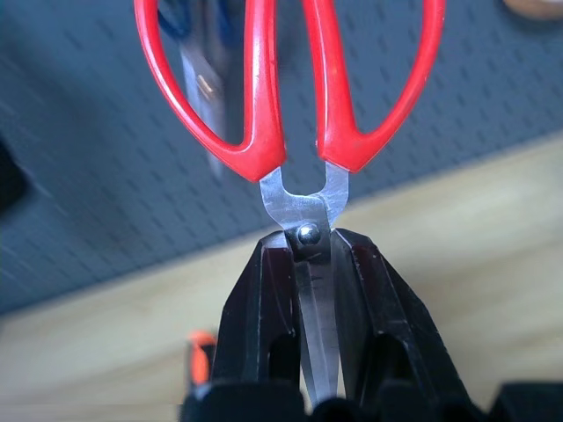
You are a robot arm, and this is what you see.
Query: The spot at (87, 299) from the spot at (354, 287), distance, in cm? A rough figure will do.
Result: 39
Query: For this image, determine the depth of the spot at (87, 299). Report lengths in cm. A rough figure will do.
Result: 38
Query: I'm wondering how far the spot at (92, 279) is from the spot at (143, 211). Report lengths in cm. A rough figure will do.
Result: 12
